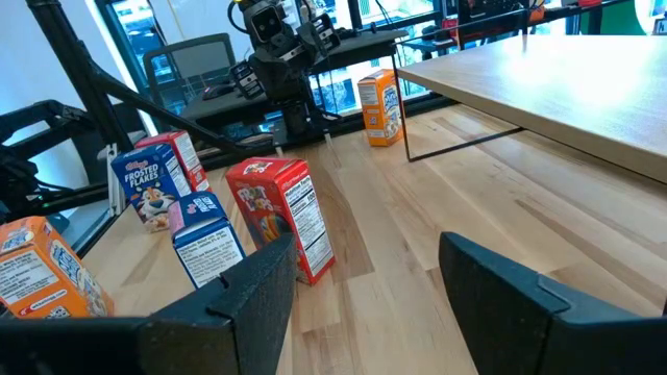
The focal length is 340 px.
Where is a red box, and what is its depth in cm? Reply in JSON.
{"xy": [269, 181], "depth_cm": 28.9}
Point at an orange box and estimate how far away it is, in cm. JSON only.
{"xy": [378, 94], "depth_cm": 58.1}
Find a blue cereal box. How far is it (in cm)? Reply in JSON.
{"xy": [210, 251], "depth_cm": 23.7}
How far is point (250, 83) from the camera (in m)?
0.537
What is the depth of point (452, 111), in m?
0.719
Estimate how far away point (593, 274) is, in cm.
27.5
